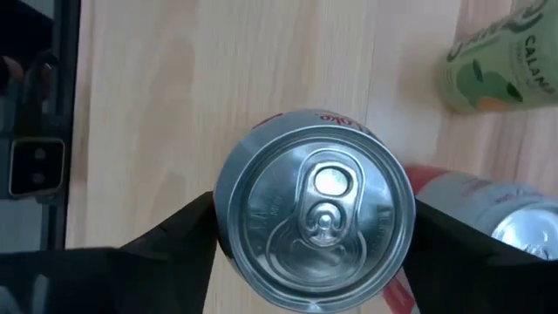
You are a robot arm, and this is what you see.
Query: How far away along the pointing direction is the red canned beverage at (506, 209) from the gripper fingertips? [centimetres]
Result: 2.3
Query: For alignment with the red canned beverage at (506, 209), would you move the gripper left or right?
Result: right
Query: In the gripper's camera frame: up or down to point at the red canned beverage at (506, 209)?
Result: down
